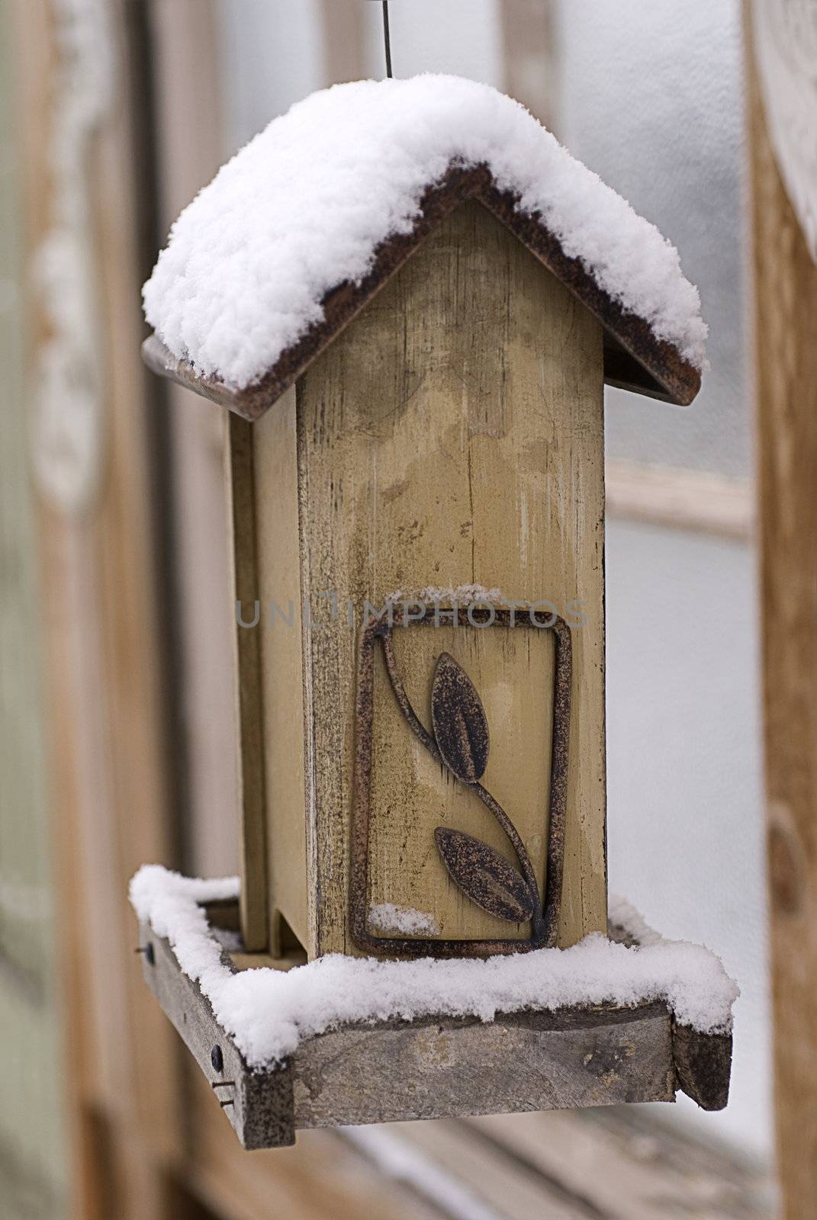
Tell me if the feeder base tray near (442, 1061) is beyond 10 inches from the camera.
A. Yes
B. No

A.

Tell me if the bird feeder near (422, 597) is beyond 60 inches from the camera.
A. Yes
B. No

B.

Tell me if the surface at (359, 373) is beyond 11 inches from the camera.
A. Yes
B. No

A.

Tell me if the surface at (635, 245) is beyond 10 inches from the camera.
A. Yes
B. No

A.

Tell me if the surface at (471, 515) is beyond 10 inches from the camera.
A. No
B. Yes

B.

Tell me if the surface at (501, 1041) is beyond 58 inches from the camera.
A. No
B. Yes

A.

